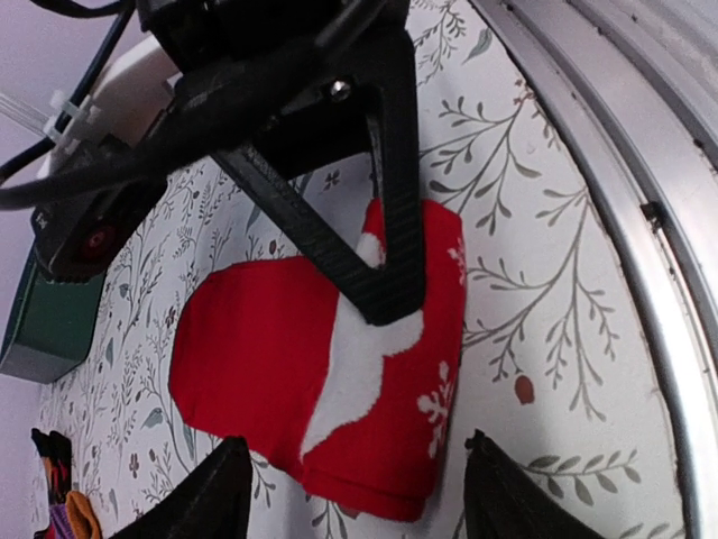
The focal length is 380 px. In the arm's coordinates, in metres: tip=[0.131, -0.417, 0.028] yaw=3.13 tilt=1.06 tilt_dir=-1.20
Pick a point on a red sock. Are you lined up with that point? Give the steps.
Red sock: pixel (338, 398)
Going straight down, the gripper lands at: (356, 457)
Offset right in the picture ≈ 0.001 m
Offset up in the picture ≈ 0.016 m
Picture right, in the arm's axes = (cos(yaw), sin(yaw)) = (cos(3.13), sin(3.13)) = (-1.000, 0.012)
Picture up, in the arm's axes = (-sin(yaw), cos(yaw)) = (-0.012, -1.000)
Move = offset right · picture right + offset up · picture up = 0.001 · (-1.000, 0.012) + 0.016 · (-0.012, -1.000) = (-0.001, -0.016) m
Target = tip + move = (0.131, -0.417) + (-0.001, -0.016) = (0.130, -0.433) m
Distance to move = √((-0.001)² + (-0.016)²) = 0.016 m
Lined up (within 0.02 m)? 0.016 < 0.02, so yes
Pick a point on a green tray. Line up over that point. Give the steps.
Green tray: pixel (53, 314)
Going straight down, the gripper lands at: (356, 457)
Offset right in the picture ≈ -0.342 m
Offset up in the picture ≈ 0.099 m
Picture right, in the arm's axes = (cos(yaw), sin(yaw)) = (cos(3.13), sin(3.13)) = (-1.000, 0.012)
Picture up, in the arm's axes = (-sin(yaw), cos(yaw)) = (-0.012, -1.000)
Move = offset right · picture right + offset up · picture up = -0.342 · (-1.000, 0.012) + 0.099 · (-0.012, -1.000) = (0.341, -0.103) m
Target = tip + move = (0.131, -0.417) + (0.341, -0.103) = (0.472, -0.520) m
Distance to move = √(0.341² + (-0.103)²) = 0.356 m
Lined up already (within 0.02 m)? 0.356 ≥ 0.02, so no
